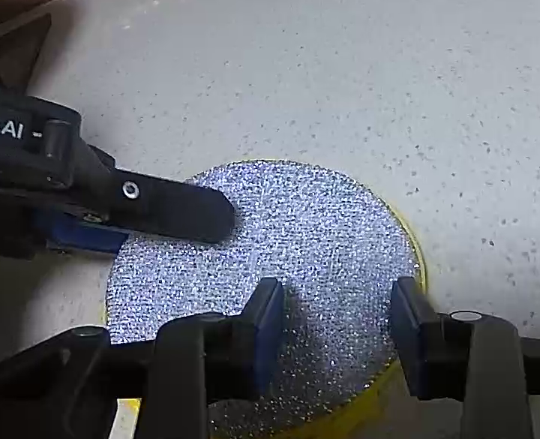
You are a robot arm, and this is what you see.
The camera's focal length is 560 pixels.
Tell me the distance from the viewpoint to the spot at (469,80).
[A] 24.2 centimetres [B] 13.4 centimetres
A
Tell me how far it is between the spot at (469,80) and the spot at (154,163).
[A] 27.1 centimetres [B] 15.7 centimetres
B
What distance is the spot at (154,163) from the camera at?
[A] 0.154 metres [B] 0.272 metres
B
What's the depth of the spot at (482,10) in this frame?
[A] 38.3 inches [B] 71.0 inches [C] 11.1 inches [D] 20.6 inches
C
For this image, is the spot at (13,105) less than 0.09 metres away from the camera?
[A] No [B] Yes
A
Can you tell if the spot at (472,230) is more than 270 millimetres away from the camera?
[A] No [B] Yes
A
